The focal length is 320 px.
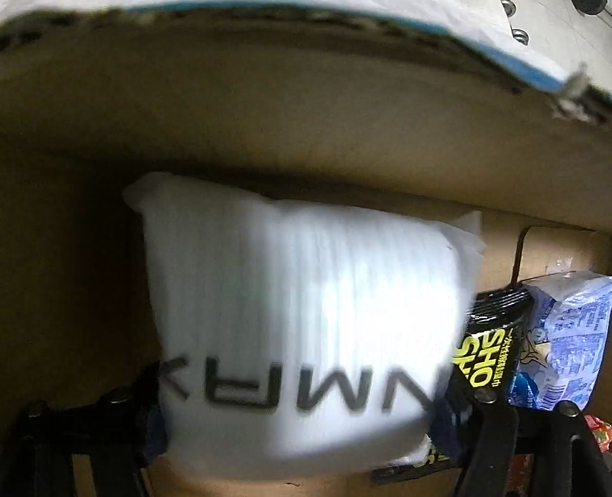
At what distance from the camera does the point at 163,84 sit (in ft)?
0.142

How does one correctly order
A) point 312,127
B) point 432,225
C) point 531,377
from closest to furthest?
point 312,127 → point 432,225 → point 531,377

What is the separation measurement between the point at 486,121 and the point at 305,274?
0.052 metres

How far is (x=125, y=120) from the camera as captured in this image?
0.189 ft

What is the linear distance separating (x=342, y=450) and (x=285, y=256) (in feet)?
0.186

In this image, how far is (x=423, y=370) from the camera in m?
0.080

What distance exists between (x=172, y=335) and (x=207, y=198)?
0.036 m

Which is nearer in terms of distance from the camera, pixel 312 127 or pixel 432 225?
pixel 312 127

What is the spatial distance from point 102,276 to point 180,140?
0.227ft

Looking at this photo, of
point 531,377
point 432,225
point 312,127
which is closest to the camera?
point 312,127

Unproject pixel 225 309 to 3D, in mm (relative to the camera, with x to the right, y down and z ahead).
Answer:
(-19, 15, 73)

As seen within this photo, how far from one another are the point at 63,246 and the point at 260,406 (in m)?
0.078

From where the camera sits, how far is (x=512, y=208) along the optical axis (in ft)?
0.425

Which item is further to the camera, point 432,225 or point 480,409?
point 432,225

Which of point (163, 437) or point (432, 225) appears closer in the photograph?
point (163, 437)

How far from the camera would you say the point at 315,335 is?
7.5 centimetres

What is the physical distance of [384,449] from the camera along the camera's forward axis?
0.258 ft

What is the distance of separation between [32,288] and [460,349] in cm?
16.2

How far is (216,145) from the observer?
0.079 m

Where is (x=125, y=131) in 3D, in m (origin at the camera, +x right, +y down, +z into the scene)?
(-0.043, -0.028, 0.064)

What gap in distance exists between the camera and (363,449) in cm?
7.7

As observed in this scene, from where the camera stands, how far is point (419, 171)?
0.299 feet

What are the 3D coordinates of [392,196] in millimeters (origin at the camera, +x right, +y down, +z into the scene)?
(38, -23, 135)
